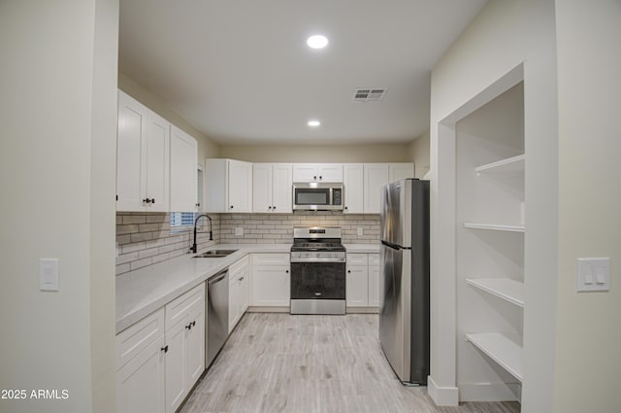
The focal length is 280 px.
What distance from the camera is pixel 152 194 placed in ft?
6.87

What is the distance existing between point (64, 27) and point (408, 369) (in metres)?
2.97

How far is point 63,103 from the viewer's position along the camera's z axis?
3.54 ft

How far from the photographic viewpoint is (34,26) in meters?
1.10

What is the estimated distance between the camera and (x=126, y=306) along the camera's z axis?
1508mm

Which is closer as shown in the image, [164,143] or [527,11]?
[527,11]

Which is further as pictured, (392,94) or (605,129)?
(392,94)

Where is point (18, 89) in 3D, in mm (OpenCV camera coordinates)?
(-1131, -451, 1094)

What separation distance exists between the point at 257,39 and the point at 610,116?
1.83 metres

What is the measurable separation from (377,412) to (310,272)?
2.13 metres

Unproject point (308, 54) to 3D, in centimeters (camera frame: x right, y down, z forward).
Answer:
(-2, -109, 203)

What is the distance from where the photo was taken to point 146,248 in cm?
266

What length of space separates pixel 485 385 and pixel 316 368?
4.47 ft

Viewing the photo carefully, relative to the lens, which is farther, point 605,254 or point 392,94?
point 392,94

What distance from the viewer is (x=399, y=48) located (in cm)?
196

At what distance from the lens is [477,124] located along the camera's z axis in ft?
6.94

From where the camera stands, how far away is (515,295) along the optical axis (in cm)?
162

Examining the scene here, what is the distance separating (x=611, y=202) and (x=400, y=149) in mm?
3863

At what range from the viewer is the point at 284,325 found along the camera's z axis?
12.0 ft

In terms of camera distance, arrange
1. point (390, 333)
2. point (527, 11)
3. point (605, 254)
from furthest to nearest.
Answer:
point (390, 333) > point (527, 11) > point (605, 254)

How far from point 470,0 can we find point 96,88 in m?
1.85

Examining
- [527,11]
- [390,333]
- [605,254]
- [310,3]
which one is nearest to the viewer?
[605,254]

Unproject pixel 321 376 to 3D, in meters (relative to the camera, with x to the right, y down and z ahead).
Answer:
(0.10, 1.50, 2.49)
